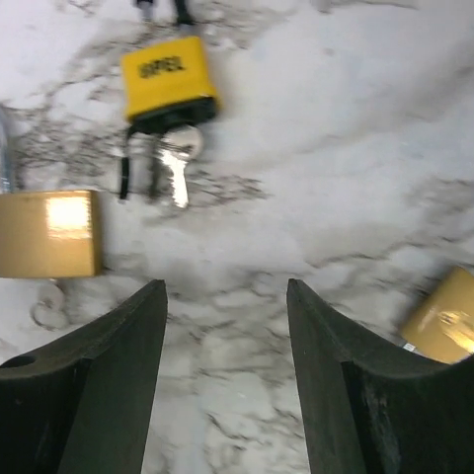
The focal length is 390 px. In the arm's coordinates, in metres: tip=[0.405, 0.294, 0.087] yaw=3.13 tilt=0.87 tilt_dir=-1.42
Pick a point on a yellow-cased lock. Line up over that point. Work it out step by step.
Yellow-cased lock: at (168, 75)
Where the gripper would land: (255, 271)
Gap right in the picture ≈ -0.037 m
Gap up in the picture ≈ 0.100 m
Picture right, in the arm's axes = (cos(yaw), sin(yaw)) = (cos(3.13), sin(3.13)) = (-1.000, 0.012)
Picture up, in the arm's axes = (-sin(yaw), cos(yaw)) = (-0.012, -1.000)
Move = gap right × picture right + gap up × picture up = -0.037 × (-1.000, 0.012) + 0.100 × (-0.012, -1.000) = (0.036, -0.100) m
New position = tip + move = (0.405, 0.294) + (0.036, -0.100) = (0.441, 0.194) m
Distance to move = √(0.036² + (-0.100)²) = 0.106 m
Already lined up (within 0.02 m)? 0.106 ≥ 0.02, so no
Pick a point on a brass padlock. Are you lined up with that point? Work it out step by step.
Brass padlock: at (45, 234)
Where the gripper would land: (255, 271)
Gap right in the picture ≈ -0.118 m
Gap up in the picture ≈ 0.022 m
Picture right, in the arm's axes = (cos(yaw), sin(yaw)) = (cos(3.13), sin(3.13)) = (-1.000, 0.012)
Picture up, in the arm's axes = (-sin(yaw), cos(yaw)) = (-0.012, -1.000)
Move = gap right × picture right + gap up × picture up = -0.118 × (-1.000, 0.012) + 0.022 × (-0.012, -1.000) = (0.118, -0.023) m
New position = tip + move = (0.405, 0.294) + (0.118, -0.023) = (0.523, 0.271) m
Distance to move = √(0.118² + (-0.023)²) = 0.120 m
Lined up (within 0.02 m)? 0.120 ≥ 0.02, so no
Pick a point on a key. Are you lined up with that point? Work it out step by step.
Key: at (48, 309)
Where the gripper would land: (255, 271)
Gap right in the picture ≈ -0.131 m
Gap up in the picture ≈ -0.026 m
Picture right, in the arm's axes = (cos(yaw), sin(yaw)) = (cos(3.13), sin(3.13)) = (-1.000, 0.012)
Picture up, in the arm's axes = (-sin(yaw), cos(yaw)) = (-0.012, -1.000)
Move = gap right × picture right + gap up × picture up = -0.131 × (-1.000, 0.012) + (-0.026) × (-0.012, -1.000) = (0.131, 0.024) m
New position = tip + move = (0.405, 0.294) + (0.131, 0.024) = (0.536, 0.318) m
Distance to move = √(0.131² + 0.024²) = 0.133 m
Lined up (within 0.02 m)? 0.133 ≥ 0.02, so no
